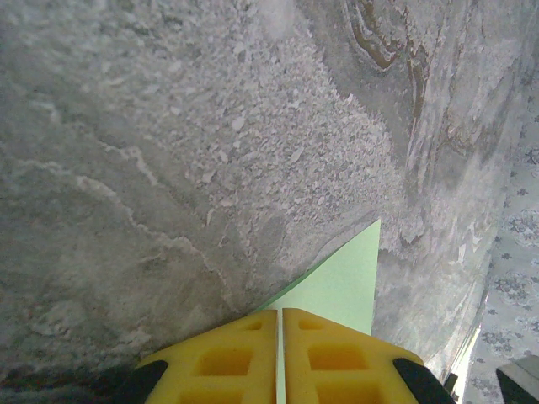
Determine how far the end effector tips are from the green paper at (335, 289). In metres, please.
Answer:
0.038
